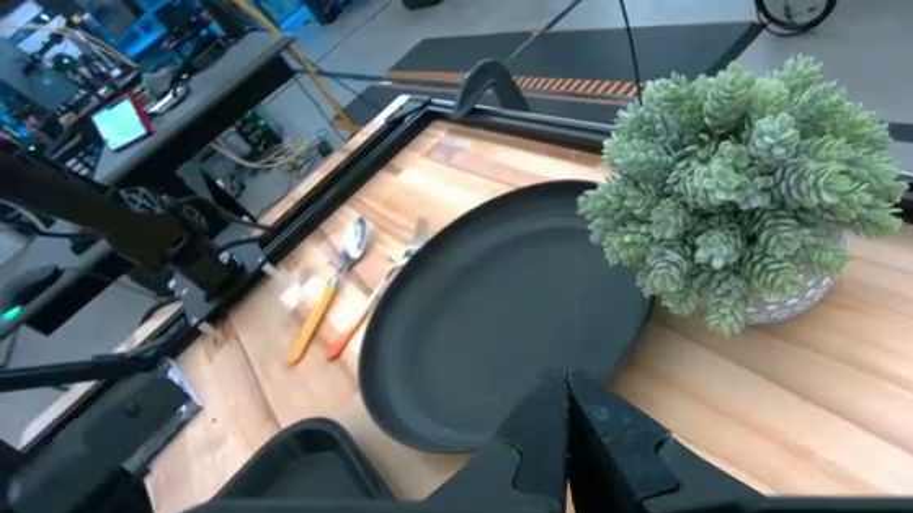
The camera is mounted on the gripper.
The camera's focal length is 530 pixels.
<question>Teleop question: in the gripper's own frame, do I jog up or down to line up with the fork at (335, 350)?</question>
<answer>down</answer>
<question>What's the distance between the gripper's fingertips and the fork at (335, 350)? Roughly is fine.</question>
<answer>44 cm</answer>
